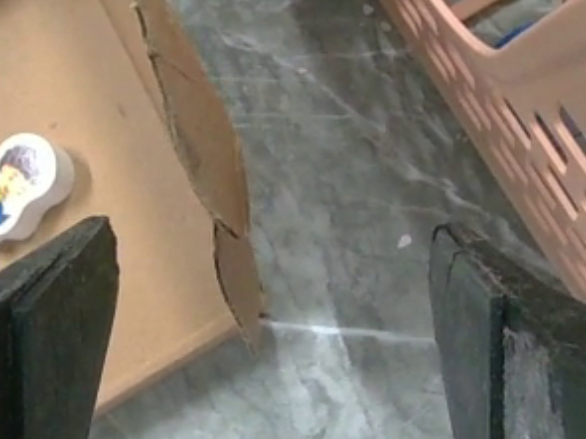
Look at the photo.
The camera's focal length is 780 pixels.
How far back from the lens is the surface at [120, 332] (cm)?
It's roughly 31 cm from the lens.
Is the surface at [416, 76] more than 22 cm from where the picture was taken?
yep
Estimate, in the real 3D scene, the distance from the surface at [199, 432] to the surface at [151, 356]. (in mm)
33 mm or so.
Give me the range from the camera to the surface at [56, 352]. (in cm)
That's 12 cm.
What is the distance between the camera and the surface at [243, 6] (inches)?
About 13 in.
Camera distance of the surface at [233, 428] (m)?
0.29 m, roughly.
